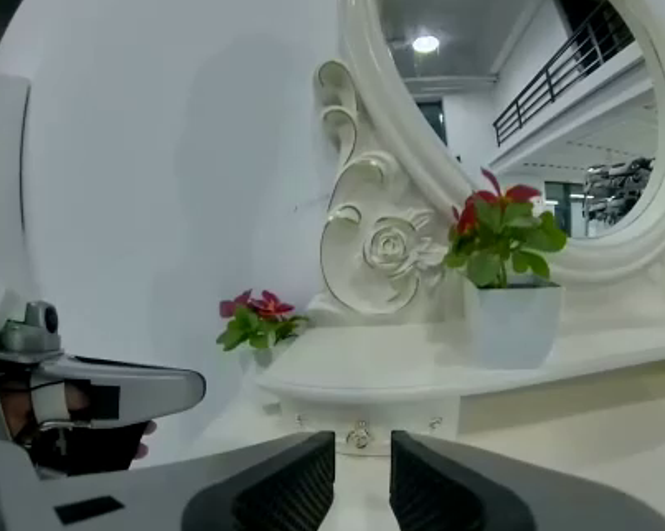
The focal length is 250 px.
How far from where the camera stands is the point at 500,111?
12.292 feet

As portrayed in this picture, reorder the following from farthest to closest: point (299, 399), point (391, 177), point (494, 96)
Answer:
1. point (494, 96)
2. point (391, 177)
3. point (299, 399)

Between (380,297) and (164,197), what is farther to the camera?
(164,197)

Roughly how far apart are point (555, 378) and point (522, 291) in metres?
0.09

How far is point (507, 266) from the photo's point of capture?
0.527ft

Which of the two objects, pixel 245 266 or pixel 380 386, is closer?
pixel 380 386

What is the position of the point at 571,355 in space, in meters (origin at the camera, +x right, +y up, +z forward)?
(0.200, -0.069, 0.145)

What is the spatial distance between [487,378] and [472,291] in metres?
0.07

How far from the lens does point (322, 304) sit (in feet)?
1.00

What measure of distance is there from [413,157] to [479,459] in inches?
10.22

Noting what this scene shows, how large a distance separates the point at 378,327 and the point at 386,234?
10.9cm

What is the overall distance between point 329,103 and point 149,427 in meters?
0.38

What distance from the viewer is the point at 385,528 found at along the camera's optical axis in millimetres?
118

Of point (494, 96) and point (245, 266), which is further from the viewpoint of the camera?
point (494, 96)

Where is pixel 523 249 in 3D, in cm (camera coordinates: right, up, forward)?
(14.7, 1.7, 16.3)

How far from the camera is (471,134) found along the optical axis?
3.99m

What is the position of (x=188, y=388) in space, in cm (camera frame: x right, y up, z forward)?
(-9.4, -7.5, 13.9)

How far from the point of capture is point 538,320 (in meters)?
0.13

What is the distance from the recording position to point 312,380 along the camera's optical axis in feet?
0.63

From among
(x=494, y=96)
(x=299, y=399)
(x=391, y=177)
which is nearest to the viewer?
(x=299, y=399)

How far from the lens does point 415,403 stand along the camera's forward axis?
17.0 cm

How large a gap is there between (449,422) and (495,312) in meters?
0.11

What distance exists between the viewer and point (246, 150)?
1.139 feet
